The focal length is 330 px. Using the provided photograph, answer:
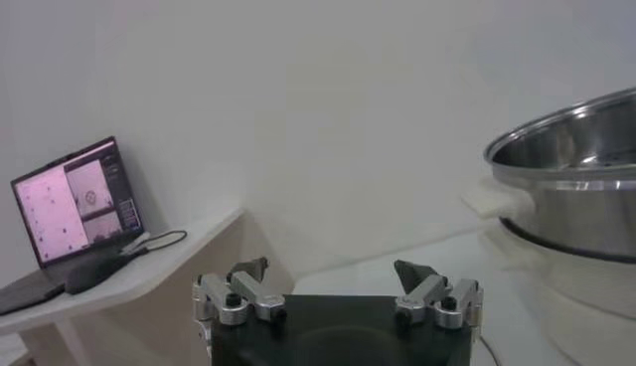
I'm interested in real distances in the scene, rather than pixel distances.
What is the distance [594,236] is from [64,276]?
2.710 ft

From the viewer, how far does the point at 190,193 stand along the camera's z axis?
0.781m

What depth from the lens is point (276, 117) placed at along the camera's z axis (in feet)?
2.314

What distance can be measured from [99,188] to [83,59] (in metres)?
0.305

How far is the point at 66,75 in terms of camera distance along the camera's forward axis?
0.776 metres

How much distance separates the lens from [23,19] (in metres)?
0.765

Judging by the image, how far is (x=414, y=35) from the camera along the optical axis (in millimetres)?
621

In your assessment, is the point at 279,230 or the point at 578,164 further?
the point at 279,230

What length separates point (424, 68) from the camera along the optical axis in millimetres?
630

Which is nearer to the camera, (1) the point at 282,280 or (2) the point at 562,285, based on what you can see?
(2) the point at 562,285

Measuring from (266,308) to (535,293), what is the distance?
0.330 metres

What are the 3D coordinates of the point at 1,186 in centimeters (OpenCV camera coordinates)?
(-86.7, 0.5, 88.3)

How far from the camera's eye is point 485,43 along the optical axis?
23.63 inches

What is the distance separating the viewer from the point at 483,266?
551 millimetres

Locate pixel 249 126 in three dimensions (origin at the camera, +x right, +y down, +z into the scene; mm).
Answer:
(-153, -127, 720)

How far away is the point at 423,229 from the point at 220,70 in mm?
556

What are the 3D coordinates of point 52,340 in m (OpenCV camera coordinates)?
(-0.752, 0.438, 0.911)

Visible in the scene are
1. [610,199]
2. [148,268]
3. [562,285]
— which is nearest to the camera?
[610,199]

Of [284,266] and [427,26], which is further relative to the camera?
[284,266]

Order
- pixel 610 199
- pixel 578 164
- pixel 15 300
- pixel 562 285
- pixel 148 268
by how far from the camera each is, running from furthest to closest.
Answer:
pixel 15 300, pixel 148 268, pixel 578 164, pixel 562 285, pixel 610 199

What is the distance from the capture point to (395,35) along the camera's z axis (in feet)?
2.059

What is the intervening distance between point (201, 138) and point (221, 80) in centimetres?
14.0

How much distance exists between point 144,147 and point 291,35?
437 mm
